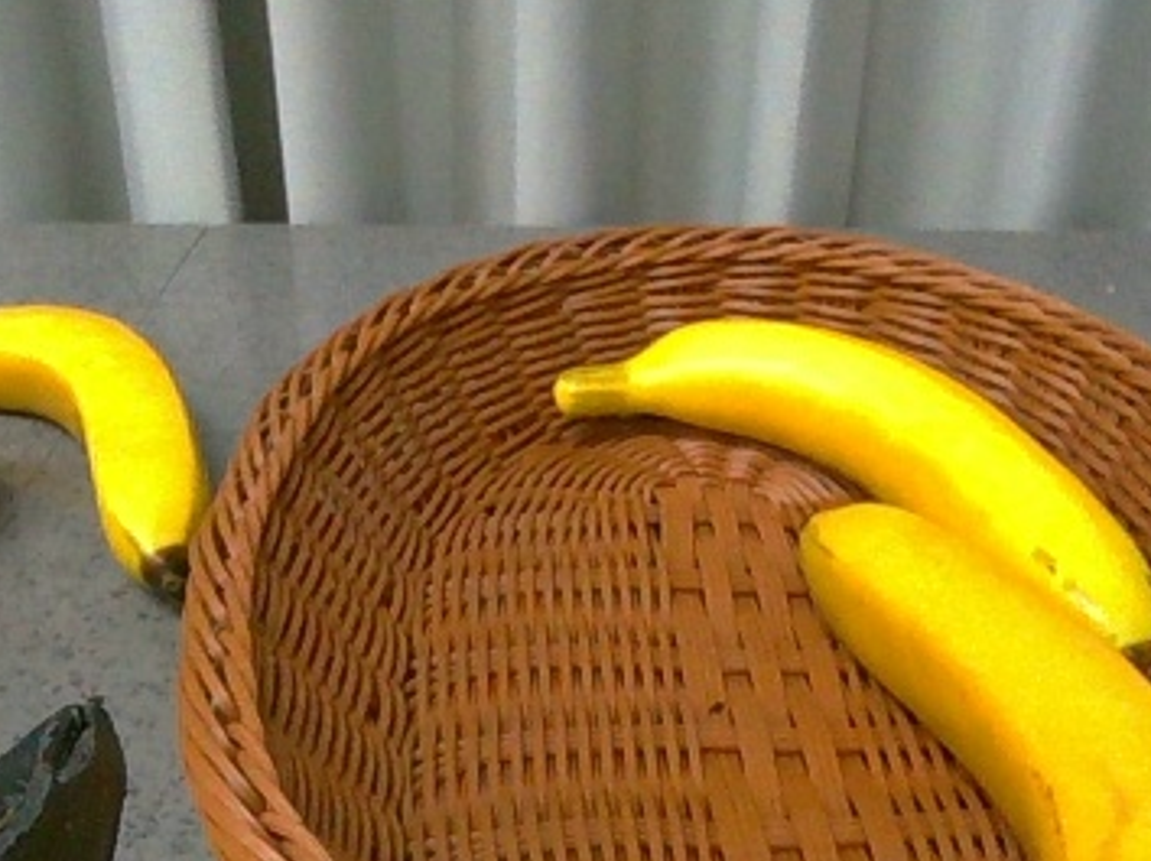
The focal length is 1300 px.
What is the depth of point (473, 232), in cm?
63.4
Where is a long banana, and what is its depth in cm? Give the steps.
Pixel: (889, 440)
Opposite edges: (652, 348), (1145, 559)
Apparent span = sqrt((1145 - 652)**2 + (559 - 348)**2) = 536 px
Actual span ~ 15.8 cm
Distance from the camera = focal length * actual span / apparent span = 1300 * 15.8 / 536 = 38.3 cm
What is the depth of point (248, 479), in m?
0.312
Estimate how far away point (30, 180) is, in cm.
66.1
